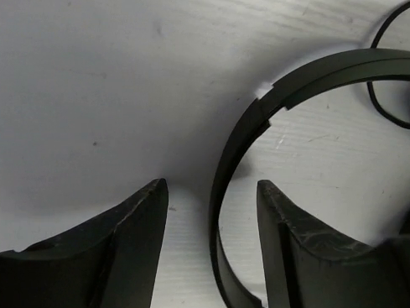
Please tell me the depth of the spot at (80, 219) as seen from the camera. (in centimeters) 15.2 centimeters
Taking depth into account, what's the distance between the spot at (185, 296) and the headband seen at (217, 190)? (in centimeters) 8.2 centimeters
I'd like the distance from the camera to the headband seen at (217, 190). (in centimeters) 14.3 centimeters
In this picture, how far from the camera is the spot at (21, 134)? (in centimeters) 13.0 centimeters
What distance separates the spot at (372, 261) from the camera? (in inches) 1.6 inches
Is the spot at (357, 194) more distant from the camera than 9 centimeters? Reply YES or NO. YES
